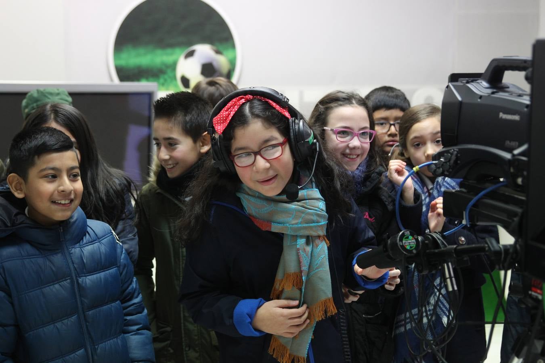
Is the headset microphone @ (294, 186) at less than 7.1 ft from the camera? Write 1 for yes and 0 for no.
1
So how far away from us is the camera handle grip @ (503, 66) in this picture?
4.6 ft.
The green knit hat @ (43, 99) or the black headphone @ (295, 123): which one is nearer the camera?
The black headphone.
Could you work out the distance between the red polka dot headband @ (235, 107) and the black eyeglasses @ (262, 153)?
0.4 ft.
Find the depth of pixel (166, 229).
7.1 ft.
